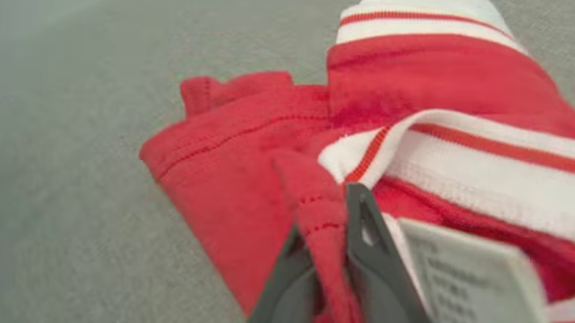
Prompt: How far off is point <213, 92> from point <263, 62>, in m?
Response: Somewhere around 0.063 meters.

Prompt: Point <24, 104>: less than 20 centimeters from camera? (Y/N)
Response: N

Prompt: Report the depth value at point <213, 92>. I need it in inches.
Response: Estimated at 7.5 inches.

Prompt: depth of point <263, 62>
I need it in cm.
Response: Around 24.3 centimeters.

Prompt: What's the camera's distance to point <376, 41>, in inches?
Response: About 5.3 inches.

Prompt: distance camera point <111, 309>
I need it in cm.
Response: It's about 15.7 centimeters away.

